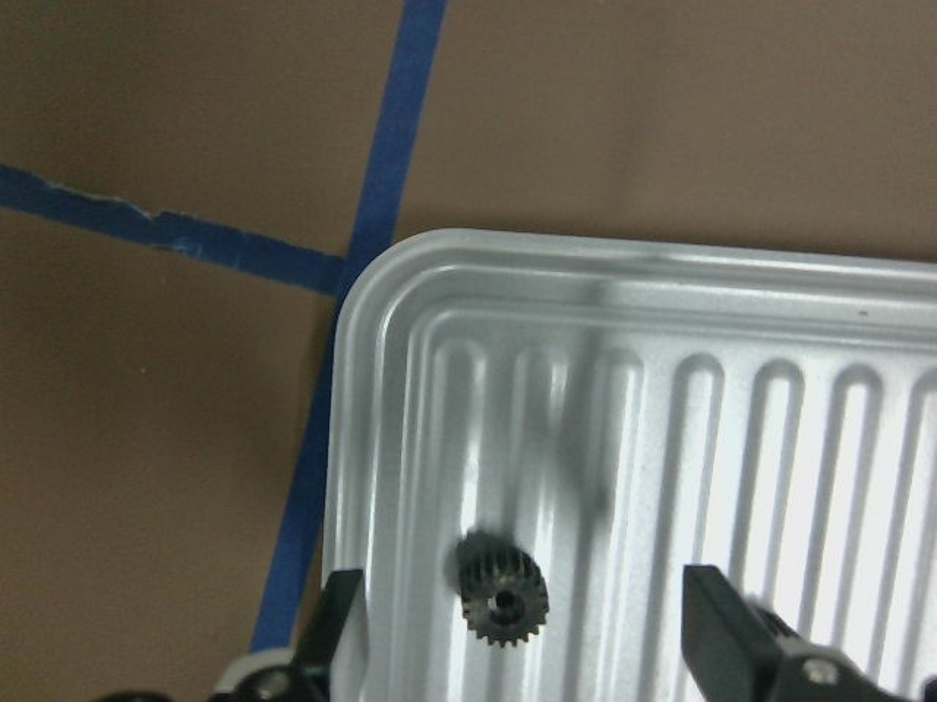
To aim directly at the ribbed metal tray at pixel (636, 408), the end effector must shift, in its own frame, up.
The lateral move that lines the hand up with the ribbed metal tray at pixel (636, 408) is 1 inch to the right.
